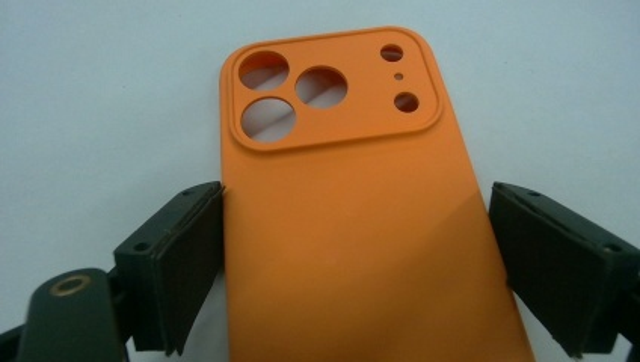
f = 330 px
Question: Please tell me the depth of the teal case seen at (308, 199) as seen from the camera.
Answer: I can't find the teal case in this picture.

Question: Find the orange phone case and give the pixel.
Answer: (340, 210)

